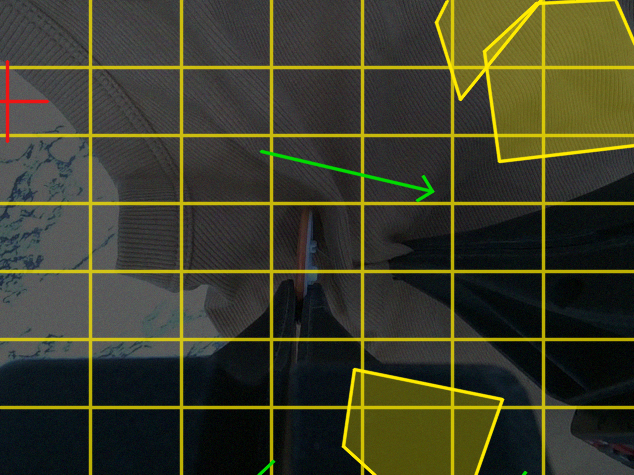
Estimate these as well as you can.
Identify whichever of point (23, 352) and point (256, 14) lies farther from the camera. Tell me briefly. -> For point (23, 352) versus point (256, 14), the deeper object is point (23, 352).
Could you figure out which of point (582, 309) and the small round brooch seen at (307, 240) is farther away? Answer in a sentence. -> Of point (582, 309) and the small round brooch seen at (307, 240), the more distant from the viewpoint is the small round brooch seen at (307, 240).
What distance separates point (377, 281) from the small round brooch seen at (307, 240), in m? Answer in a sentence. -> Point (377, 281) and the small round brooch seen at (307, 240) sit about 0.046m from each other.
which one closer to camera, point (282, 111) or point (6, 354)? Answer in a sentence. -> Measured from the camera, the closer of point (282, 111) and point (6, 354) is point (282, 111).
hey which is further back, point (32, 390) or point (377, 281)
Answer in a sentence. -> When point (32, 390) and point (377, 281) are compared by camera distance, the farther is point (377, 281).
